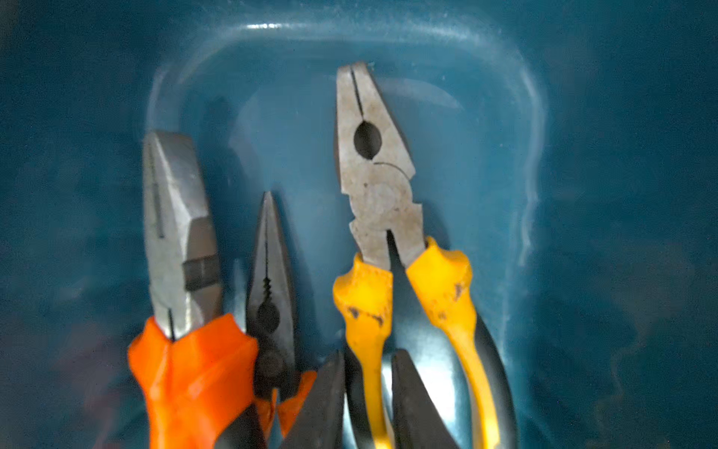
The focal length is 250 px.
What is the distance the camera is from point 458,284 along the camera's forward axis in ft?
0.26

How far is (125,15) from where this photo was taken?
8.0cm

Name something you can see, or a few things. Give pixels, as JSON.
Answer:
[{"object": "box floor", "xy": [582, 156]}]

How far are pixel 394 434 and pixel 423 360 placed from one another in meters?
0.03

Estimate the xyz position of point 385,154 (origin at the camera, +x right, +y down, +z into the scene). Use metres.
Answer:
(0.008, -0.021, 0.084)

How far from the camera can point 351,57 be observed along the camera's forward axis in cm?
9.0

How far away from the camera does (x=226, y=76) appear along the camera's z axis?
0.300 ft

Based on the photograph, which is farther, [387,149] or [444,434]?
[387,149]

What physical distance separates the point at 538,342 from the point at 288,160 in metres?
0.12

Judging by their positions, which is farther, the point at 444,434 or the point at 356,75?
the point at 356,75

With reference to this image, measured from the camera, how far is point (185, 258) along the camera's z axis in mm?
76

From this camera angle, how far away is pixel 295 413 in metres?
0.07

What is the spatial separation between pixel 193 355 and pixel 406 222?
0.246 feet

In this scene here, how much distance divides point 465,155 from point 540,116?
0.03m

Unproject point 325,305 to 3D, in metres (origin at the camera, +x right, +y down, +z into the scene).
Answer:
(-0.014, 0.031, 0.100)

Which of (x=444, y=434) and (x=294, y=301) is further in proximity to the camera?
(x=294, y=301)

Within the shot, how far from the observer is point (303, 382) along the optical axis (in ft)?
0.32

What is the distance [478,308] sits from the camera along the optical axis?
0.339 feet
